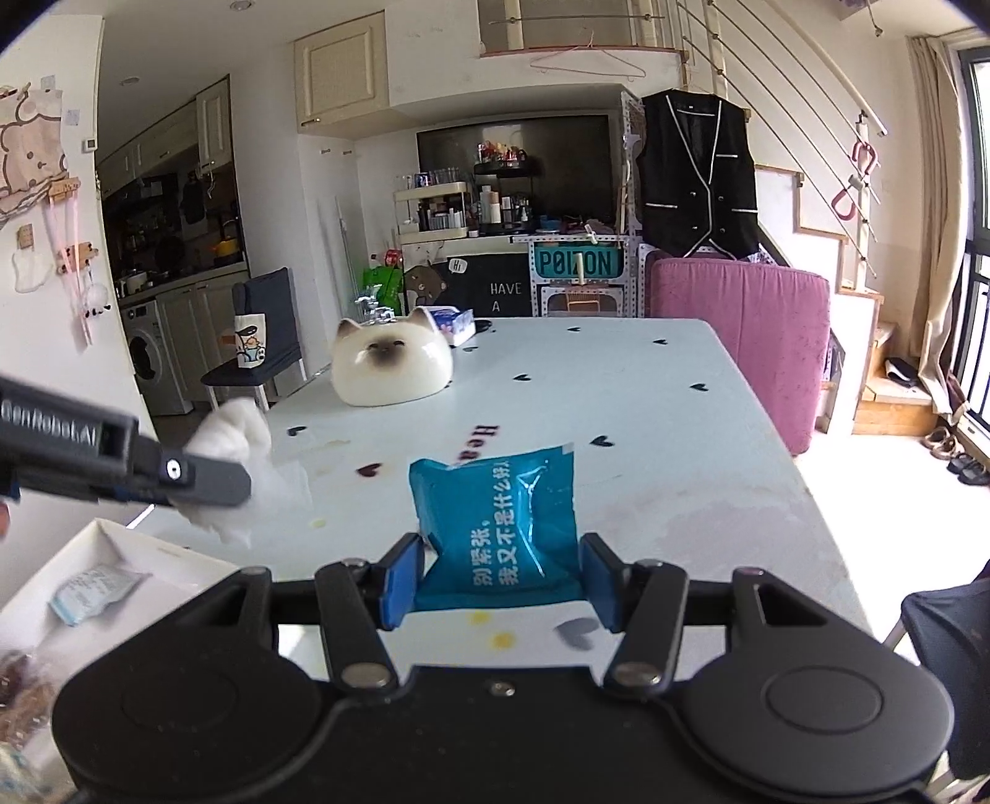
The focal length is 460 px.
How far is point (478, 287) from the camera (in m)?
1.924
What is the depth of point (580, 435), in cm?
50.4
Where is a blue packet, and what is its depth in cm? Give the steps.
Position in the image: (496, 520)
Edge pixels: (423, 534), (575, 524)
Span in the image = sqrt((575 - 423)^2 + (534 - 524)^2) = 152 px
Real span ≈ 5.0 cm
Depth = focal length * real span / span in the image = 460 * 5.0 / 152 = 15.1 cm
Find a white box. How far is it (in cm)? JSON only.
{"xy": [180, 573], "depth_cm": 29.6}
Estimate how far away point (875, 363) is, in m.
1.803
